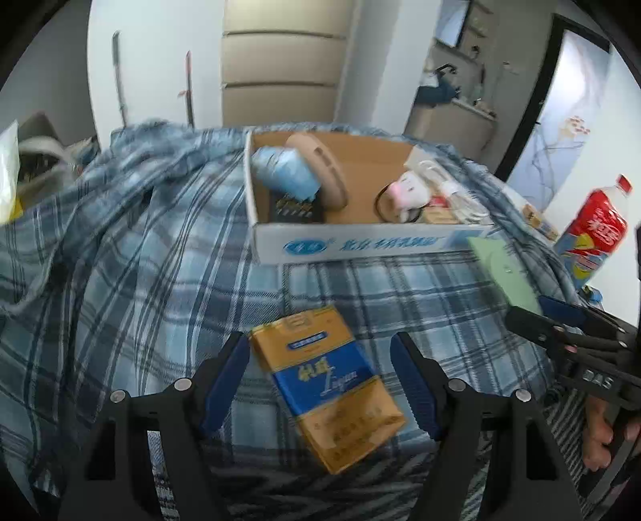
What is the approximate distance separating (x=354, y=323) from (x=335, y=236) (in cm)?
6.2

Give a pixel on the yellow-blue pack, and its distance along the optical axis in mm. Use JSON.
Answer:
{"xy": [326, 384], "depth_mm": 111}

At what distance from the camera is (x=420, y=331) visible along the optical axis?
170 mm

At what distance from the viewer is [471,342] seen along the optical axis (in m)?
0.169

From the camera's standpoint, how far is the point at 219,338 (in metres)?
0.143

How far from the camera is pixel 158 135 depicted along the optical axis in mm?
287

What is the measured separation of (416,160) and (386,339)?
28.0 cm

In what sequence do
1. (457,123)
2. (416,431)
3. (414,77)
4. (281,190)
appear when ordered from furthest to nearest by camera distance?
(457,123) → (414,77) → (281,190) → (416,431)

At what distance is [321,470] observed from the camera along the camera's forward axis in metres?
0.099

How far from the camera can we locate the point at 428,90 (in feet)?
3.349

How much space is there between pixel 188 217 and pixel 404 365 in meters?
0.214

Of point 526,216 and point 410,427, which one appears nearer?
point 410,427

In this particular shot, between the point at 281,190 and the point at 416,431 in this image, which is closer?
the point at 416,431

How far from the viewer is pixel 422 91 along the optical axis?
3.419 feet

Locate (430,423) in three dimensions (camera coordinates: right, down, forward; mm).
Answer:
(35, 48, 61)

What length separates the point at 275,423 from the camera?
117mm

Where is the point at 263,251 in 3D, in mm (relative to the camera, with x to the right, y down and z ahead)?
(-39, -13, 168)

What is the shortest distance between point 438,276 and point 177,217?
255 mm
